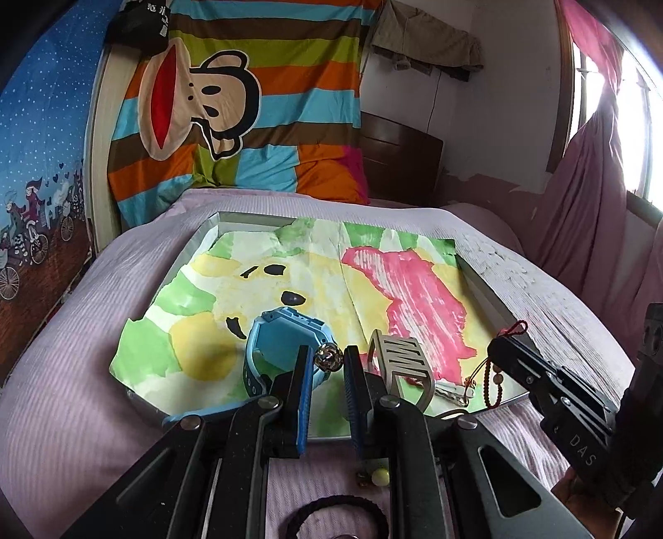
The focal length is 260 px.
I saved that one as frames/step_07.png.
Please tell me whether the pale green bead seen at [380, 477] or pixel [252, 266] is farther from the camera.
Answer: pixel [252, 266]
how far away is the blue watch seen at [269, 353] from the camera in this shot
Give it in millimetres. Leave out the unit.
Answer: 151
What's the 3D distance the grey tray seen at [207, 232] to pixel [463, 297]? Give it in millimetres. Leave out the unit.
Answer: 322
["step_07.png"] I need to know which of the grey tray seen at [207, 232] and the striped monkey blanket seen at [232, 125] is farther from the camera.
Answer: striped monkey blanket
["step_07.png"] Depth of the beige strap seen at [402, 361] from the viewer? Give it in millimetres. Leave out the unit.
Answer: 132
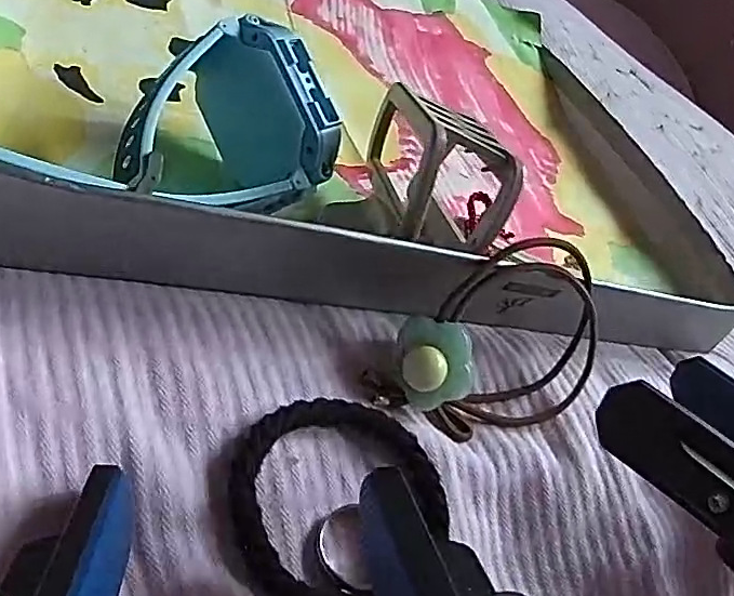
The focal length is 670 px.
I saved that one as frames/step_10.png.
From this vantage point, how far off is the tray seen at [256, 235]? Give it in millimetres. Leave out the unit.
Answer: 151
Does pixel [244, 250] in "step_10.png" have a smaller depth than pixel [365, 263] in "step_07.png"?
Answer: Yes
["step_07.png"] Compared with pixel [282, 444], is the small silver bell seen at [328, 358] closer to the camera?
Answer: No
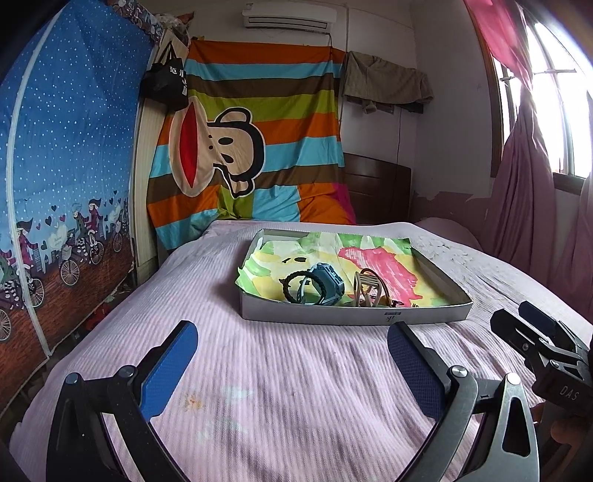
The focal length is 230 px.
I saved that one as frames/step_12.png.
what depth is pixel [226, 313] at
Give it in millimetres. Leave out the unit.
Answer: 235
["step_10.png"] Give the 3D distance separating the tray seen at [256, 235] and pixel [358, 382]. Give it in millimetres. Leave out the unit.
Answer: 47
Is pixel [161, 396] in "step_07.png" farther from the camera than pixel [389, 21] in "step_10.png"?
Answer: No
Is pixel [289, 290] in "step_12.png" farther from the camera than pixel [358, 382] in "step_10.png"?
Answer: Yes
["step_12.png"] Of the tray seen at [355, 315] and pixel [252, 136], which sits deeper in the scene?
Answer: pixel [252, 136]
